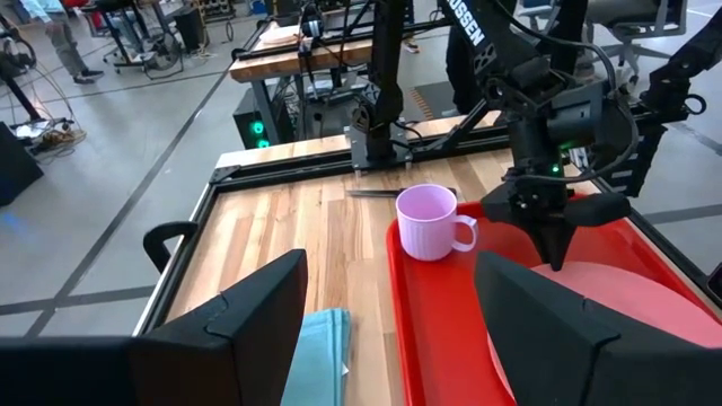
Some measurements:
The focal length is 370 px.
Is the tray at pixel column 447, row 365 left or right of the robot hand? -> Right, I think.
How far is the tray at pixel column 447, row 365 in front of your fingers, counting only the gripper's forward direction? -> I'd say 24.4 cm.
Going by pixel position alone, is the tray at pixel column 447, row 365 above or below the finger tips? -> In the image, the tray at pixel column 447, row 365 is below the finger tips.
